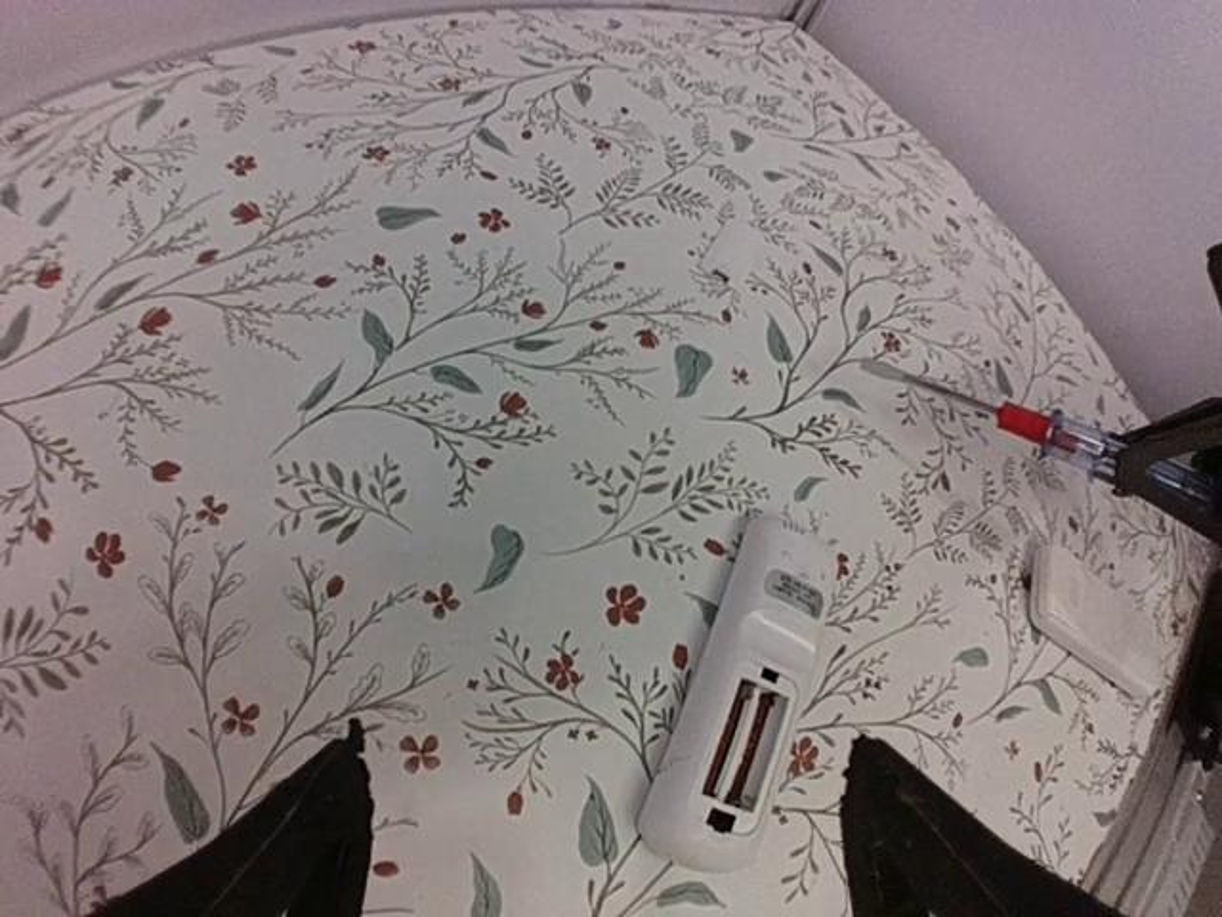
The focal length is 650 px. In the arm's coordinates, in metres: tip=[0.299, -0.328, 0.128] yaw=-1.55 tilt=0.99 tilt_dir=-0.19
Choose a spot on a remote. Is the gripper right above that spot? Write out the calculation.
Remote: pixel (741, 707)
Where the gripper would land: (491, 778)
Error right in the image ≈ 0.084 m
Error up in the image ≈ 0.025 m
Image right, in the arm's axes = (cos(yaw), sin(yaw)) = (cos(-1.55), sin(-1.55)) = (0.021, -1.000)
Image up, in the arm's axes = (-sin(yaw), cos(yaw)) = (1.000, 0.021)
Move = error right × image right + error up × image up = 0.084 × (0.021, -1.000) + 0.025 × (1.000, 0.021) = (0.027, -0.083) m
Target = tip + move = (0.299, -0.328) + (0.027, -0.083) = (0.326, -0.411) m
Length of the move = √(0.027² + (-0.083)²) = 0.087 m
Lined up (within 0.02 m)? 0.087 ≥ 0.02, so no
